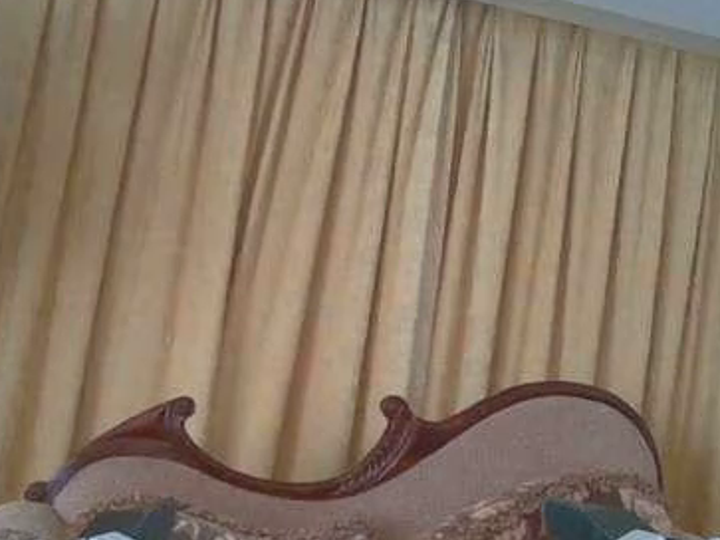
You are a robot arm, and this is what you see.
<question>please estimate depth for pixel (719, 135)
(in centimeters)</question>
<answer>302.4 centimeters.</answer>
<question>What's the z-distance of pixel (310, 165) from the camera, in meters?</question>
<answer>2.644 meters.</answer>
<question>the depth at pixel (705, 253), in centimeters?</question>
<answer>296.6 centimeters.</answer>
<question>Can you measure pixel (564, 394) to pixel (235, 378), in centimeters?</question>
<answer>103.5 centimeters.</answer>
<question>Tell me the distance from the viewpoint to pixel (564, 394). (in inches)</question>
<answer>86.3 inches.</answer>
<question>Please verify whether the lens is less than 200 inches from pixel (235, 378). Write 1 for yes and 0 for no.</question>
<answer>1</answer>
